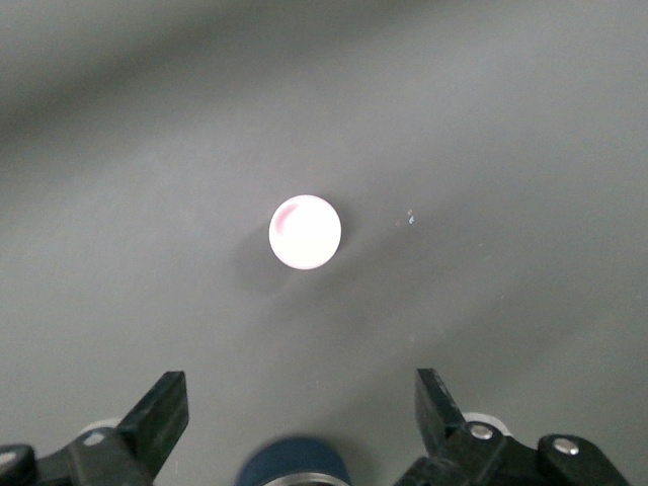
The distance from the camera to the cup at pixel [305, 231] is 0.45 m.
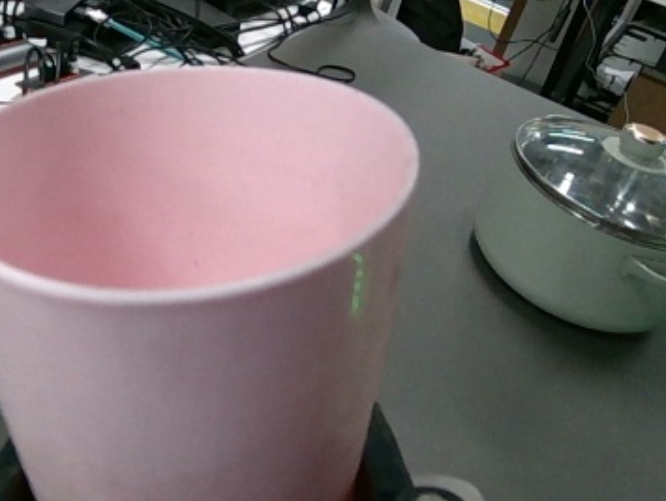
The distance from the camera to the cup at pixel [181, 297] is 0.07 m.
